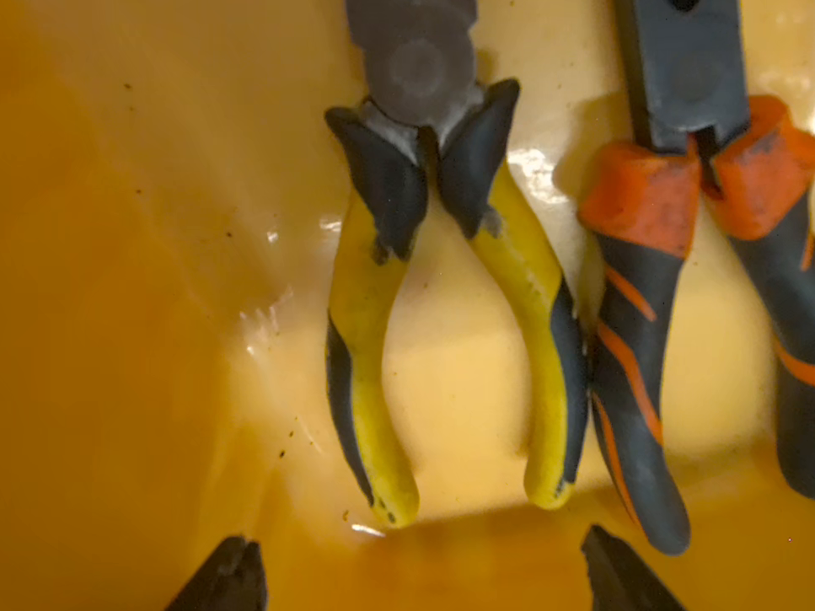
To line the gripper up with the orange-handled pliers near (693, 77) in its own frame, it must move 6.9 centimeters up.
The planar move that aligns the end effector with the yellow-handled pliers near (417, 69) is 0.0 centimeters right and 7.1 centimeters up.
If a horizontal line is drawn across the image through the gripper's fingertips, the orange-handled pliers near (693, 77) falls above it.
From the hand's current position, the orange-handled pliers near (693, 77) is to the right.
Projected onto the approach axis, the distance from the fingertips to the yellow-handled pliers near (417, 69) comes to 3.4 centimeters.
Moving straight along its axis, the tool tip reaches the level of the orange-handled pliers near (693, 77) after 3.7 centimeters.
